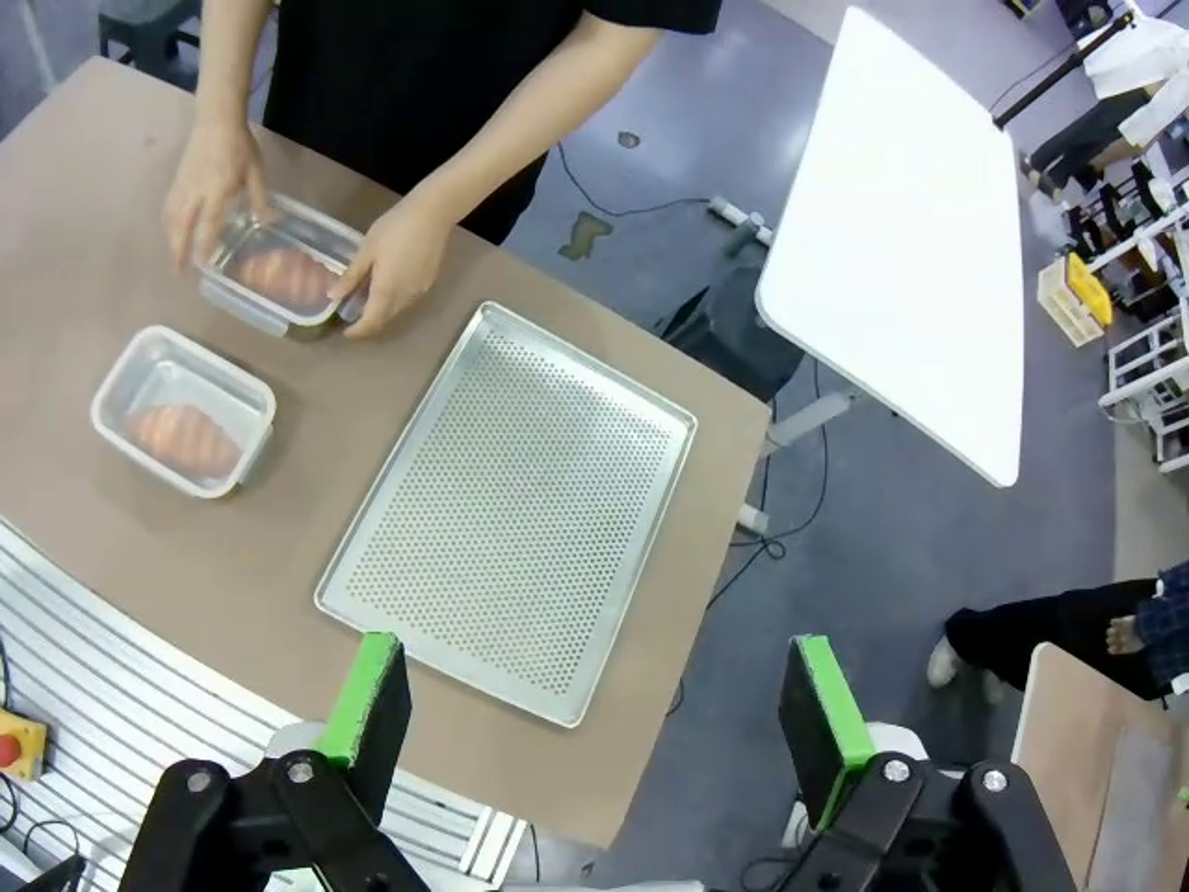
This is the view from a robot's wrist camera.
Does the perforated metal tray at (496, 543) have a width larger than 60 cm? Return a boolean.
False

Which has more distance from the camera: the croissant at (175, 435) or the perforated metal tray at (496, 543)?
The perforated metal tray

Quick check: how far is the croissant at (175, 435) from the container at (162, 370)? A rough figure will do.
Approx. 11 cm

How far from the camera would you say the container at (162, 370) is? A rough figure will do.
Approx. 64 cm

